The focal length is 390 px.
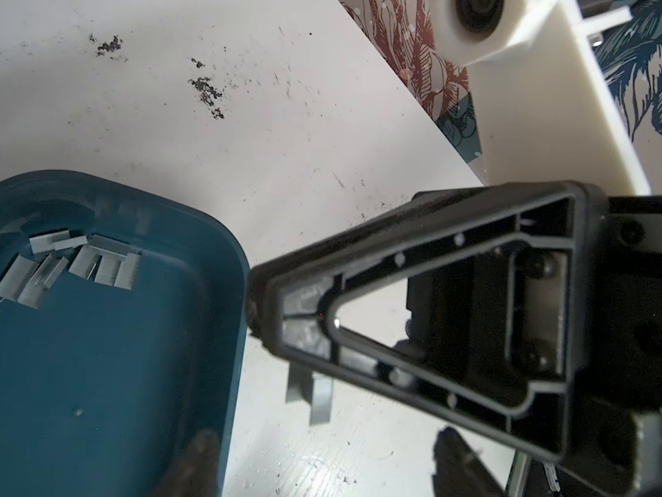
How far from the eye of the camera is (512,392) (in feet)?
0.330

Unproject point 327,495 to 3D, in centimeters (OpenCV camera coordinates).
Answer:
(-0.3, 18.2, 32.5)

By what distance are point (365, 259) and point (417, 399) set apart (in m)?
0.034

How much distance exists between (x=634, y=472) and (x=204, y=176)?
1.109 feet

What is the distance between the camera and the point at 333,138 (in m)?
0.453

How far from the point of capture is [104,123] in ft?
1.053

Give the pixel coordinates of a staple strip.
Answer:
[320,403]

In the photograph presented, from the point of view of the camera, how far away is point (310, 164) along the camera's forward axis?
1.389 feet

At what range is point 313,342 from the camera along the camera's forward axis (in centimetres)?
8.8

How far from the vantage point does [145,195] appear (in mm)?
255

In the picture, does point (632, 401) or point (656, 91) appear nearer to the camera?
point (632, 401)

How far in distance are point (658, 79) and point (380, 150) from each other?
1.054 feet

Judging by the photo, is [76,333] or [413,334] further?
[76,333]

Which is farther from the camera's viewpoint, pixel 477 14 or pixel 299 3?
pixel 299 3

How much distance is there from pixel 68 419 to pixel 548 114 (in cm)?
30.1

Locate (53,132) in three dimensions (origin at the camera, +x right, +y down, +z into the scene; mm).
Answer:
(-217, -85, 298)

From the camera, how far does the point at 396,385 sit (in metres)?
0.095

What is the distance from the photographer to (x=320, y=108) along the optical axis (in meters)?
0.459
